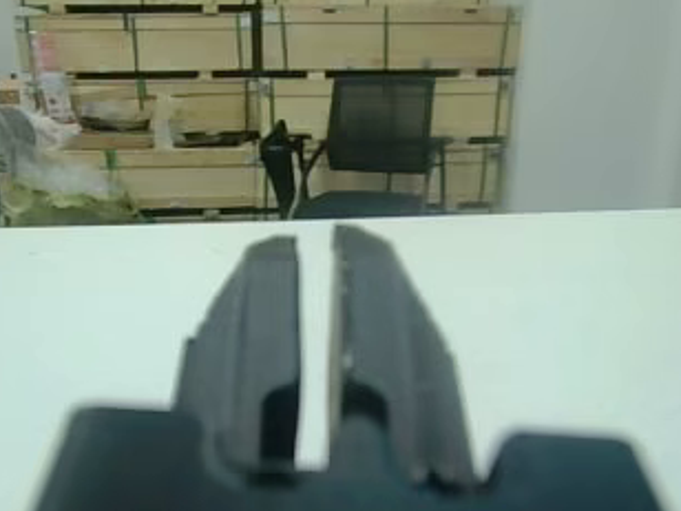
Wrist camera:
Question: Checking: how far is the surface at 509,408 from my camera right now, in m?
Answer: 0.30 m

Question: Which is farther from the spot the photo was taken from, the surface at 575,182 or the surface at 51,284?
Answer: The surface at 575,182

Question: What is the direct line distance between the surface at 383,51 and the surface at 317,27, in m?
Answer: 0.26 m

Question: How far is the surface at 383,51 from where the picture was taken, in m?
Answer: 2.51 m

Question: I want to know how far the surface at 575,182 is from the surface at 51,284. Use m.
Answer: 2.17 m

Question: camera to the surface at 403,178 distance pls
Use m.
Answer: 2.38 m

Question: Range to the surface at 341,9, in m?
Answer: 2.49 m

